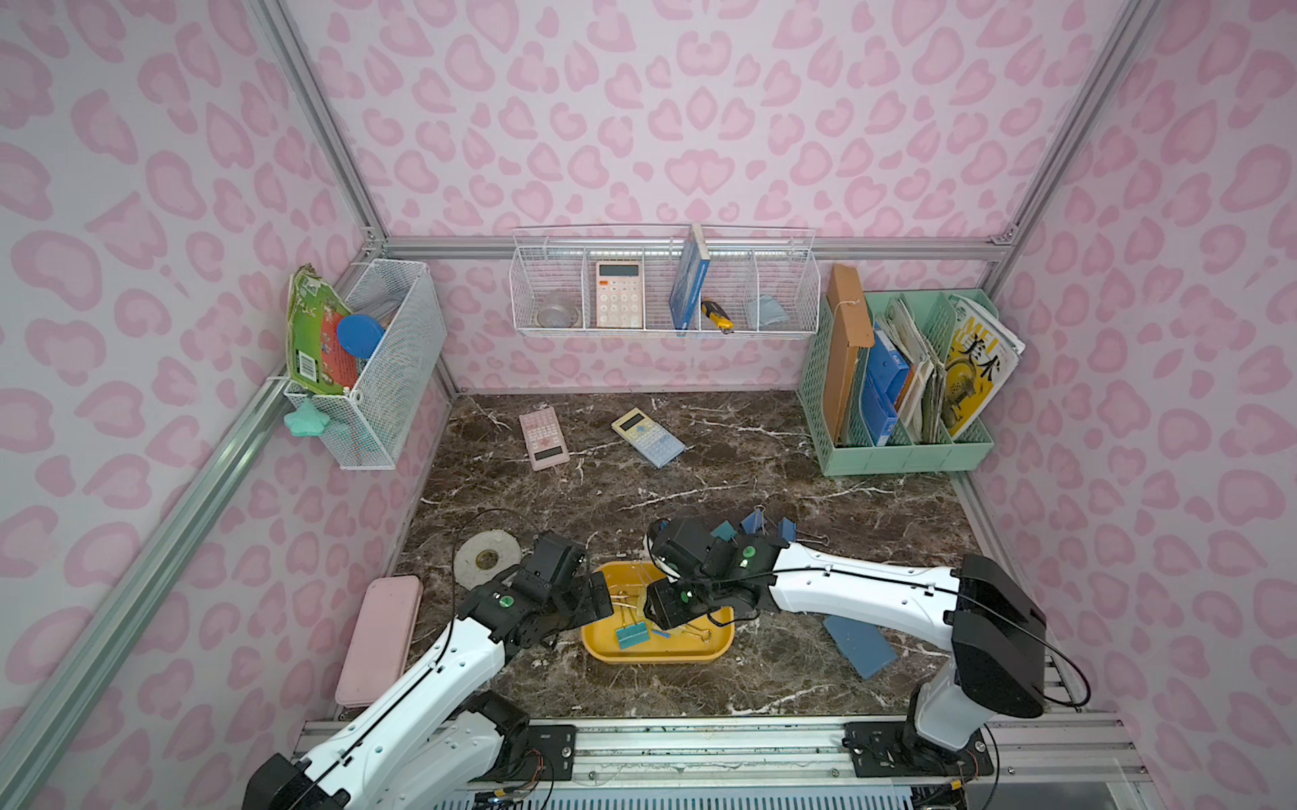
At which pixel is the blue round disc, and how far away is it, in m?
(358, 333), 0.773 m
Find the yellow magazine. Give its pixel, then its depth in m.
(983, 356), 0.993 m
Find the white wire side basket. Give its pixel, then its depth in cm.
(369, 426), 74.4 cm
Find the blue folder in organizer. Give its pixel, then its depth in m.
(885, 372), 0.989 m
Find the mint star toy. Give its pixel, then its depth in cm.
(304, 420), 63.6 cm
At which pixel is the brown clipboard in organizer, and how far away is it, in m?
(849, 327), 0.856 m
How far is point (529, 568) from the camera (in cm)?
63.0
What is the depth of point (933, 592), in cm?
46.6
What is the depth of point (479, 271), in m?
1.03
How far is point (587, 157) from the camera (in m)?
0.88
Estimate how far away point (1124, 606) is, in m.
0.77
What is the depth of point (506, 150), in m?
0.86
